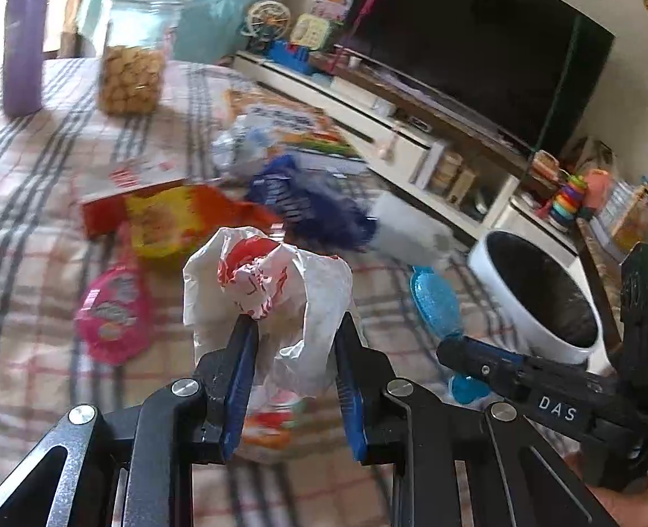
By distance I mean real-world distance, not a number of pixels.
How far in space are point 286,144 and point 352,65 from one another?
138.2 centimetres

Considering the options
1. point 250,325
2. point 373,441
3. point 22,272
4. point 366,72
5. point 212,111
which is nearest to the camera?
point 373,441

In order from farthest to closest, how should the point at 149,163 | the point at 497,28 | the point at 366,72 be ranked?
the point at 366,72, the point at 497,28, the point at 149,163

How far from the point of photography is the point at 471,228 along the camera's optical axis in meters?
1.421

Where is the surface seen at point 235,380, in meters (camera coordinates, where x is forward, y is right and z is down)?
(0.084, -0.022, 0.030)

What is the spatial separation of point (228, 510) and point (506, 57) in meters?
1.647

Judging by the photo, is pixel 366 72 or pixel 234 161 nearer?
pixel 234 161

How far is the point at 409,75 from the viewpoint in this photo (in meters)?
1.441

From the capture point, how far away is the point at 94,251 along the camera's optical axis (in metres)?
0.198

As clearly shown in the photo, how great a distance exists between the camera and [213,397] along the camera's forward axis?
7.8 cm

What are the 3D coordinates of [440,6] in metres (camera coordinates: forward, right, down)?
(1.197, 0.559, -1.129)

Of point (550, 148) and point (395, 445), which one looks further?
point (550, 148)

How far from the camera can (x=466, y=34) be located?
1.207 meters

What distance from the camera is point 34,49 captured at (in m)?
0.242

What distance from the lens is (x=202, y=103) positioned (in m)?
0.445

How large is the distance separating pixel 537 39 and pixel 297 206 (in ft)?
4.918

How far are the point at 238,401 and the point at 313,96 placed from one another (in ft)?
5.461

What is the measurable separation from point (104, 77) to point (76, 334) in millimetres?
326

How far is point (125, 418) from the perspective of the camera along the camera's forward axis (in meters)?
0.069

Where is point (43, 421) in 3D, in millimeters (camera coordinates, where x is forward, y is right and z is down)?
(119, -136, 84)

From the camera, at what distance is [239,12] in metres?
1.492

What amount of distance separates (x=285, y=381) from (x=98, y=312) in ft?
0.394
